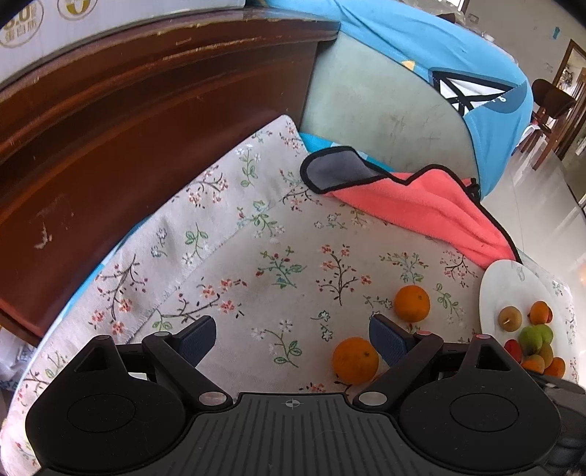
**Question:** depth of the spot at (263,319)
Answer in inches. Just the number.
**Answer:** 8.0

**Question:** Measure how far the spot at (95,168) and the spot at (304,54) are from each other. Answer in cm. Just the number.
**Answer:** 28.1

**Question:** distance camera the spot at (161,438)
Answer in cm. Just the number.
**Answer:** 4.1

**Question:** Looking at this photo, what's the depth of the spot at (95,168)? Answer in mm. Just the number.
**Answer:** 138

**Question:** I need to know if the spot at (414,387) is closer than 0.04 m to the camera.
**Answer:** No

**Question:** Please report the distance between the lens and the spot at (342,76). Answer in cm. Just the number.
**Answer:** 33.0

